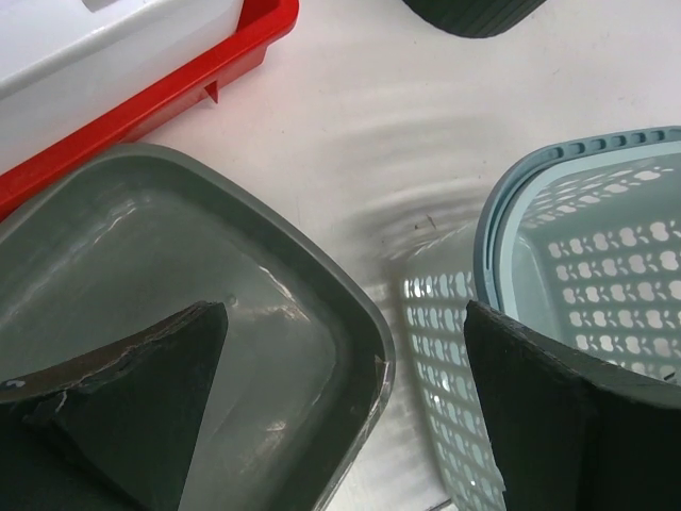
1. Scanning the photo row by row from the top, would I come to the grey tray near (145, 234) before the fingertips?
yep
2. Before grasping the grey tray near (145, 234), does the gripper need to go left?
yep
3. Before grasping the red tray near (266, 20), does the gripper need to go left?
yep
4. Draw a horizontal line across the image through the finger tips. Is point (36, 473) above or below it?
below
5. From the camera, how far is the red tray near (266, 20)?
27.5 centimeters
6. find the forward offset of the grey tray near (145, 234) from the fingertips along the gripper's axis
12.6 centimeters
